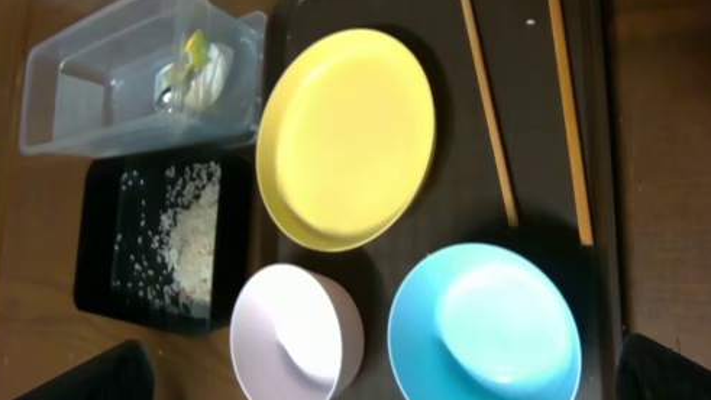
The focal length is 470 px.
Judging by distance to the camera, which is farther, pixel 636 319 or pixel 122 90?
pixel 122 90

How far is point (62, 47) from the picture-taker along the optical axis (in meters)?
0.567

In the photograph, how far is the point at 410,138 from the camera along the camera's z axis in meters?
0.366

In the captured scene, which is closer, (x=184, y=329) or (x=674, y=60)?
(x=674, y=60)

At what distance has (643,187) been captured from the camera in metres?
0.271

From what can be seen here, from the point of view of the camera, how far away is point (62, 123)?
0.603 meters

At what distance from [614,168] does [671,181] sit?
3.1 cm

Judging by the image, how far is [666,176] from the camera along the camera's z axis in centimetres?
26.5

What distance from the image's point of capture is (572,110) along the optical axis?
29.5 centimetres

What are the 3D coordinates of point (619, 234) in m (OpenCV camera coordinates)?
(0.159, 0.021, 0.276)

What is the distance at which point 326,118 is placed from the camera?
421 mm

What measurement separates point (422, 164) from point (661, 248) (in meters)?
0.166

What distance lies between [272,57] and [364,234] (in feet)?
0.681

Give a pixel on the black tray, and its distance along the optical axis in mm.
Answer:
(106, 258), 610 mm

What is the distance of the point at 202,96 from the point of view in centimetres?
42.8

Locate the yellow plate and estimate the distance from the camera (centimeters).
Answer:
(346, 138), 40.5 centimeters

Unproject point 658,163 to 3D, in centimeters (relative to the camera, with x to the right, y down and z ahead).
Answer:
(17.8, -2.2, 26.8)

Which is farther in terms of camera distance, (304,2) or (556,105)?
(304,2)

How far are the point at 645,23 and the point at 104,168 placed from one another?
23.47 inches
